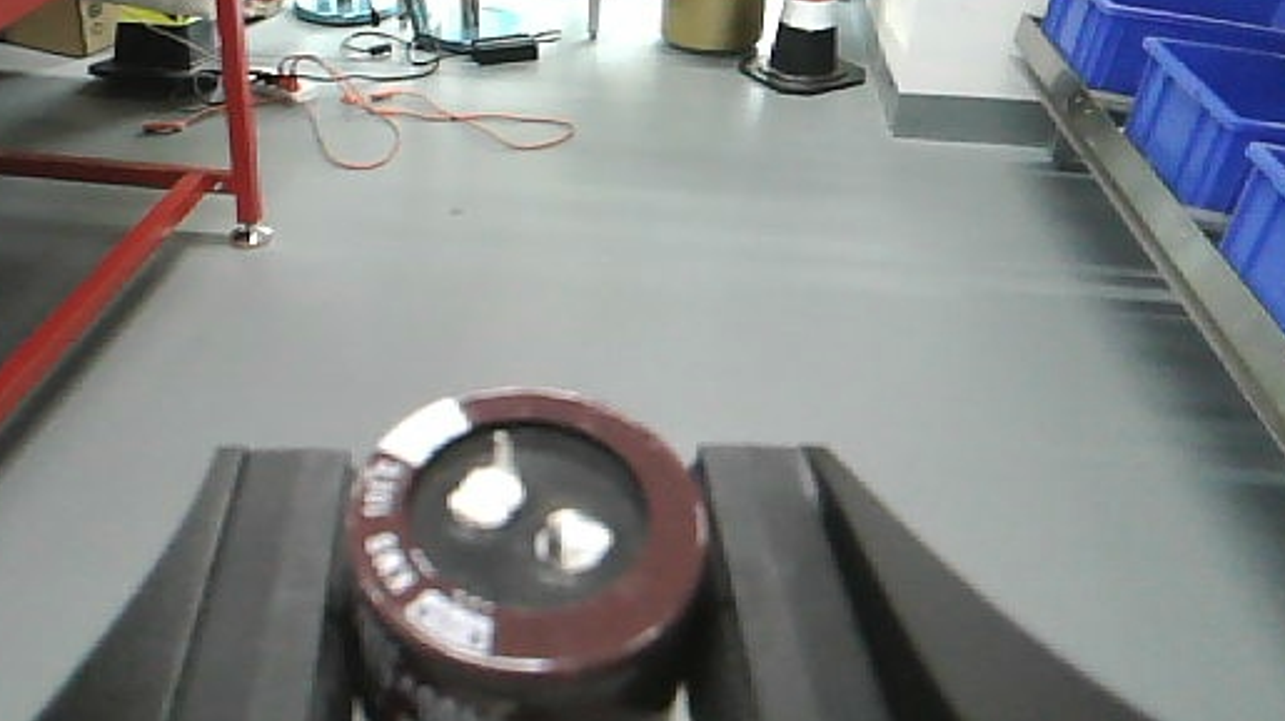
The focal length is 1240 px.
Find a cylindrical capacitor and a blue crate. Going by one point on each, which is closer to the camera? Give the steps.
Cylindrical capacitor: pixel (525, 522), depth ≈ 9.8 cm
Blue crate: pixel (1211, 103), depth ≈ 171.3 cm
Compare the depths: 9.8 < 171.3
Closer: cylindrical capacitor
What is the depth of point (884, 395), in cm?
191.2
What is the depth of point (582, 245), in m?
2.333
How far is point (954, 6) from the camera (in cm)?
259.8
